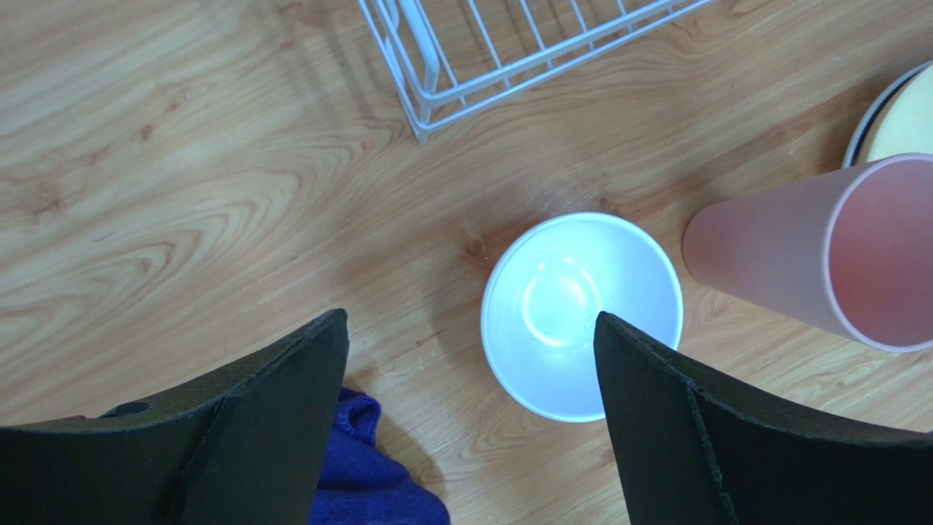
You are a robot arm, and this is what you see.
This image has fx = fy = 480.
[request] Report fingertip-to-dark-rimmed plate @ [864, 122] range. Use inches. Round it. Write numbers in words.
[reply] thirteen inches
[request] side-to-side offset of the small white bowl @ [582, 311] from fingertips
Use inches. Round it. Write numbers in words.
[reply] right three inches
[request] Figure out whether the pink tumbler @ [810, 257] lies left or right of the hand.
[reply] right
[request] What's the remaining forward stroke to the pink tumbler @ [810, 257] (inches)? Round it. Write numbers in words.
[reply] two inches
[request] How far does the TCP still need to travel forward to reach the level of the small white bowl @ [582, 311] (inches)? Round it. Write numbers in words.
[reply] four inches
